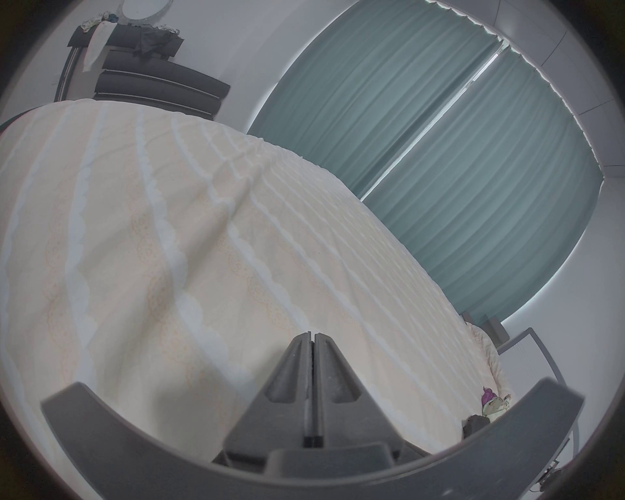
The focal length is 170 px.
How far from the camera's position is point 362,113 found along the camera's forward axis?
1204 mm

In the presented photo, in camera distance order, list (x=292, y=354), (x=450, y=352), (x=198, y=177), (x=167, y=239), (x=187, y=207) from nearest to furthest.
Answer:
1. (x=292, y=354)
2. (x=167, y=239)
3. (x=187, y=207)
4. (x=198, y=177)
5. (x=450, y=352)

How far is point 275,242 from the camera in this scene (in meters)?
0.21

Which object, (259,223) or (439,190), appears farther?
(439,190)

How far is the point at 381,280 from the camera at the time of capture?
35.3 centimetres

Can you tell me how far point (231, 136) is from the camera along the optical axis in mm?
378

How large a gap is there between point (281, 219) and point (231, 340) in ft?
0.62

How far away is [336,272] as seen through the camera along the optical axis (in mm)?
254

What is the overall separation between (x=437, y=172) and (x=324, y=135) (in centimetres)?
105.0

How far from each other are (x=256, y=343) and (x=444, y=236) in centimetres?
154.5

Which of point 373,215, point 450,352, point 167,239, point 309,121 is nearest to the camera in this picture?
point 167,239

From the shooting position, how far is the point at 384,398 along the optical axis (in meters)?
0.14

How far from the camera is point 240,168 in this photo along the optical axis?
287 mm

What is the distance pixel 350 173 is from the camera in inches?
55.00

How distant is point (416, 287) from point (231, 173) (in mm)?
636

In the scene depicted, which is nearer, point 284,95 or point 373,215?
point 373,215

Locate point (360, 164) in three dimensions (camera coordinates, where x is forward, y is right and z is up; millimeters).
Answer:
(1344, 416, 746)

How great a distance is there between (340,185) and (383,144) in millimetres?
702

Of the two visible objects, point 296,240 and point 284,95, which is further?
point 284,95

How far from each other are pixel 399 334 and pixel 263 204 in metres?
0.31

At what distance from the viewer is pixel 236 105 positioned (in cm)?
137.1

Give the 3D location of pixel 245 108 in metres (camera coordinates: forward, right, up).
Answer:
(1.466, -0.747, 1.587)

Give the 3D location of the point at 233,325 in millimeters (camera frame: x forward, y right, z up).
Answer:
(111, -57, -55)
